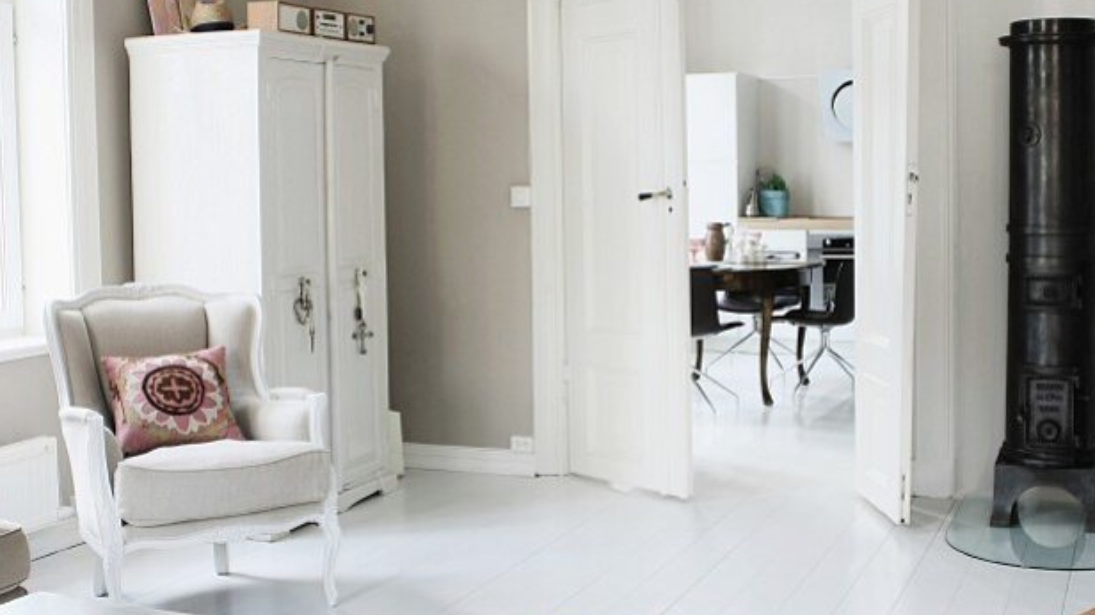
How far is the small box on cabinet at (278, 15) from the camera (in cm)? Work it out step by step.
Endpoints: (246, 13), (311, 19)
Actual span ≈ 23.2 cm
Span in pixels = √((311 − 246)² + (19 − 13)²) = 65 px
Focal length ≈ 1320 px
Depth = focal length × actual span / span in pixels = 1320 × 23.2 / 65 = 471.1 cm
